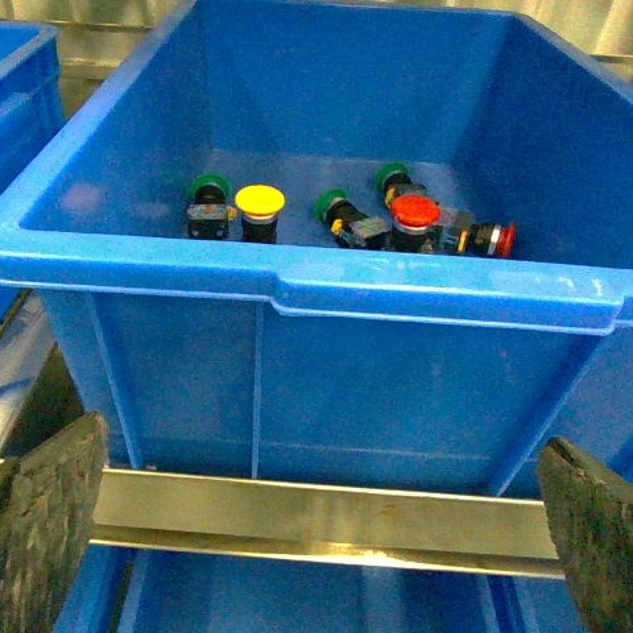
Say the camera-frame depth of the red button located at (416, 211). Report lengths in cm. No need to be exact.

44 cm

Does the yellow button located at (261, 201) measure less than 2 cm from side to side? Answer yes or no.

No

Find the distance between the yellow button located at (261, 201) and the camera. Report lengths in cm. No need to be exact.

44 cm

